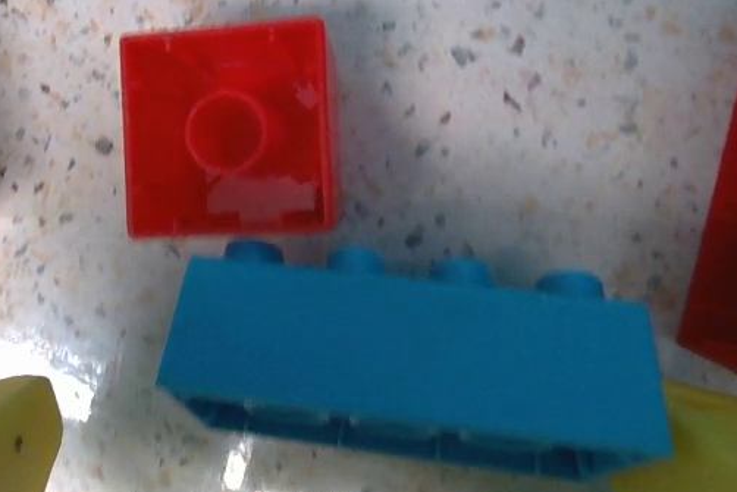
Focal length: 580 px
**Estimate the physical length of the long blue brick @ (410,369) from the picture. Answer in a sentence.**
It measures roughly 6.3 cm.

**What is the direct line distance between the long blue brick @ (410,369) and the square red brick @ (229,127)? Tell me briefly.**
4.6 cm

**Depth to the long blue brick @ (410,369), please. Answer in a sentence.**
It's roughly 7.2 cm from the lens.

